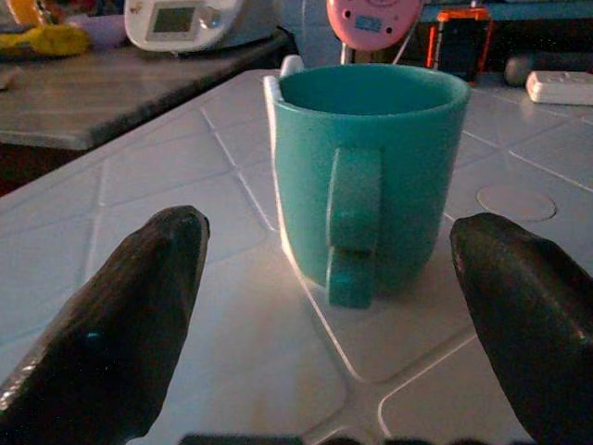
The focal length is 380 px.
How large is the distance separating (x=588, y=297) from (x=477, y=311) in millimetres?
28

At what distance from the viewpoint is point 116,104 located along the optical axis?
49.3cm

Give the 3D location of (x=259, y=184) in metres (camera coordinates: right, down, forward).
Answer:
(-0.027, -0.023, 0.276)

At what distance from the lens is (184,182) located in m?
0.29

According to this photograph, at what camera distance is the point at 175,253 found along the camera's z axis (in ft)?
0.26

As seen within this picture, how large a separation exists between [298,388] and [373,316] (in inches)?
1.83

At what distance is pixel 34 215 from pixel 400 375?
0.25m

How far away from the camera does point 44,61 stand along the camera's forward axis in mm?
843

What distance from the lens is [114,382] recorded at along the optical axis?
6.2 centimetres

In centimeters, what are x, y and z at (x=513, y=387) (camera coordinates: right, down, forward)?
(4.4, 3.5, 7.5)

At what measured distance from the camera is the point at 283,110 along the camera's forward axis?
0.14m

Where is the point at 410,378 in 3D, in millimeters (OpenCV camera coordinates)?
(43, 61, 139)

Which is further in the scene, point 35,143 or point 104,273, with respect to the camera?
point 35,143

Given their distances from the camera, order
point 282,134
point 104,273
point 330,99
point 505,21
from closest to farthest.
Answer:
point 104,273 → point 282,134 → point 330,99 → point 505,21

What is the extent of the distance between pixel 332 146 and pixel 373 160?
1.5cm

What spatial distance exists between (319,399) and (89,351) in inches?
3.82

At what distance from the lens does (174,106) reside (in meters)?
0.53

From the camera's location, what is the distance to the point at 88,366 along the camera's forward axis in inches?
2.27

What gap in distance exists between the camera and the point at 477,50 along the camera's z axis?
44.6cm

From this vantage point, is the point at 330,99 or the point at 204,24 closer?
the point at 330,99

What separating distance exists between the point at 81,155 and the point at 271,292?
0.34 metres

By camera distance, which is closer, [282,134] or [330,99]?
[282,134]

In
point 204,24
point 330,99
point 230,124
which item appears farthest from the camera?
point 204,24
